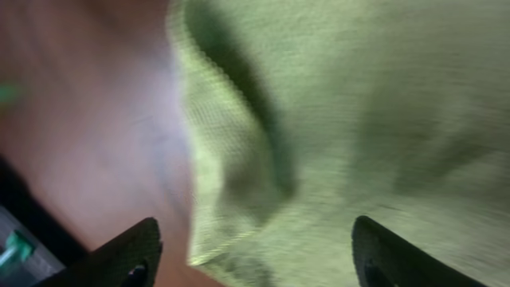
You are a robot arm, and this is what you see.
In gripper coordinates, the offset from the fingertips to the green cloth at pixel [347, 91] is 3.8cm to the right, 4.7cm up and 3.1cm forward.
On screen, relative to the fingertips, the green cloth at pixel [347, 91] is higher.
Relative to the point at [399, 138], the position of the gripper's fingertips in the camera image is lower.
